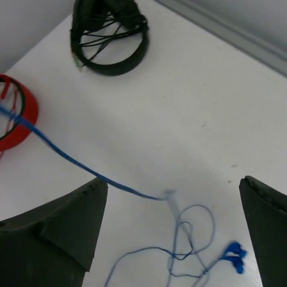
With respect to the gripper tips, the lateral displacement of the plug seen at x=233, y=254 is 84 mm right.
The forward offset of the plug seen at x=233, y=254 from the gripper's fingertips along the gripper's pointing direction is 25 mm.
